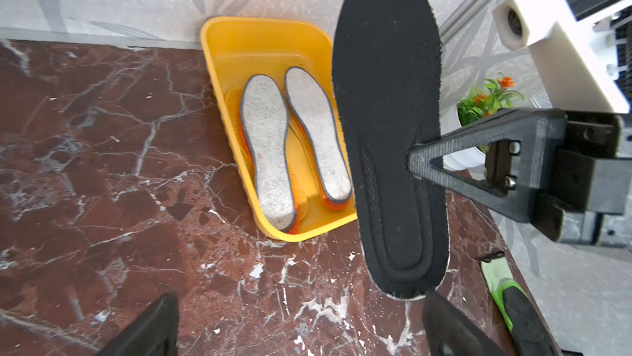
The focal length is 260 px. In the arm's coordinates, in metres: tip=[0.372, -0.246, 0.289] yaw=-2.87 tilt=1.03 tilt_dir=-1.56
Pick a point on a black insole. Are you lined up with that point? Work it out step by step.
Black insole: at (386, 58)
Where the gripper would land, going straight down: (215, 310)
Error right in the picture ≈ 0.067 m
Error up in the picture ≈ 0.152 m
Picture right, in the arm's axes = (cos(yaw), sin(yaw)) = (cos(-2.87), sin(-2.87)) = (-0.963, -0.268)
Picture up, in the arm's axes = (-sin(yaw), cos(yaw)) = (0.268, -0.963)
Move = error right · picture right + error up · picture up = 0.067 · (-0.963, -0.268) + 0.152 · (0.268, -0.963) = (-0.024, -0.164) m
New position = tip + move = (0.372, -0.246) + (-0.024, -0.164) = (0.348, -0.410) m
Distance to move = √((-0.024)² + (-0.164)²) = 0.166 m
Lined up (within 0.02 m)? 0.166 ≥ 0.02, so no
